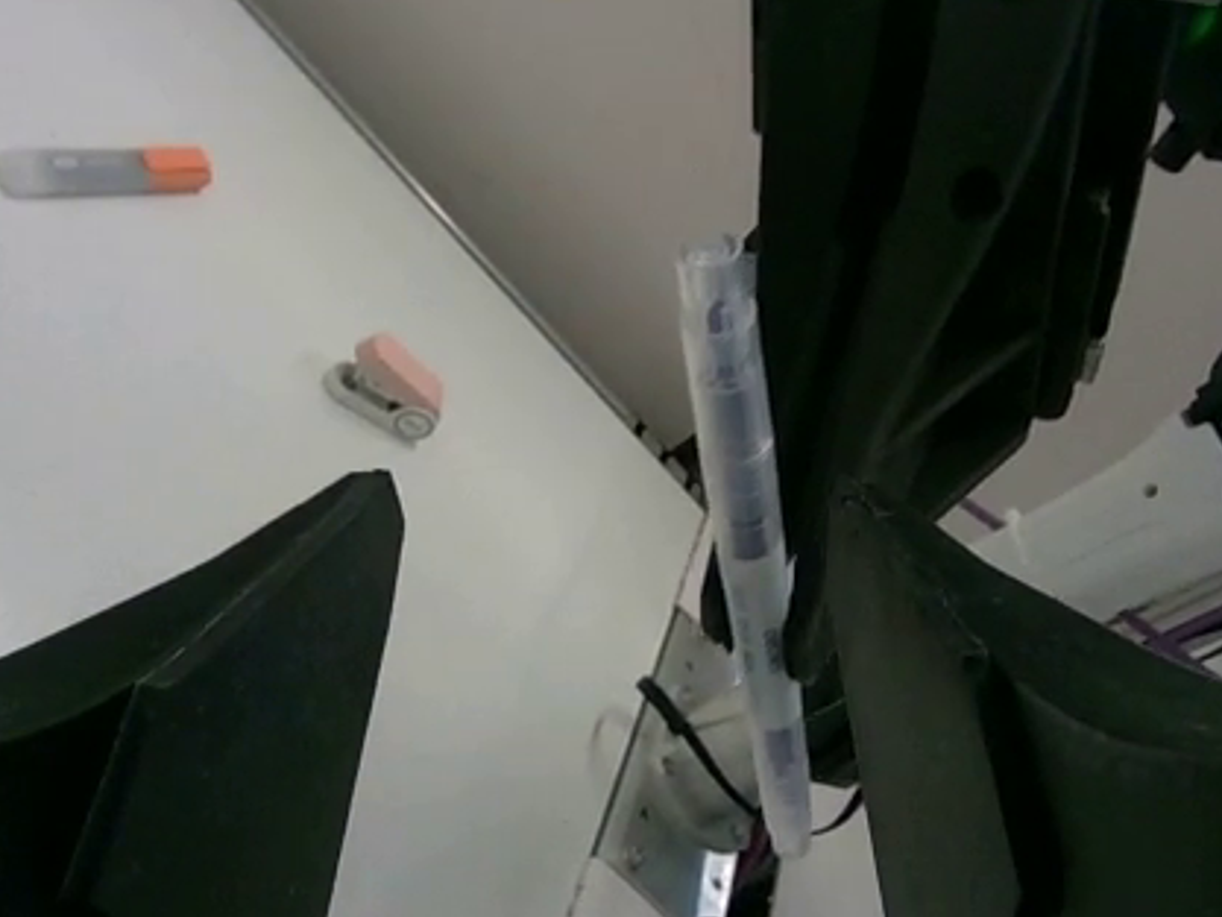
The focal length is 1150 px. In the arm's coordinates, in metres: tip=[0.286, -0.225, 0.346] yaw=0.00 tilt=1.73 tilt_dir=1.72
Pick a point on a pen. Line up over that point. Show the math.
Pen: pixel (751, 590)
Going straight down, the gripper lands: below the image
Error right in the image ≈ 0.037 m
Error up in the image ≈ 0.012 m
Image right, in the arm's axes = (cos(yaw), sin(yaw)) = (cos(0.00), sin(0.00)) = (1.000, 0.000)
Image up, in the arm's axes = (-sin(yaw), cos(yaw)) = (0.000, 1.000)
Move = error right × image right + error up × image up = 0.037 × (1.000, 0.000) + 0.012 × (0.000, 1.000) = (0.037, 0.012) m
Goal = tip + move = (0.286, -0.225) + (0.037, 0.012) = (0.323, -0.213) m
Length of the move = √(0.037² + 0.012²) = 0.039 m
Lined up to begin with (within 0.02 m)? 0.039 ≥ 0.02, so no
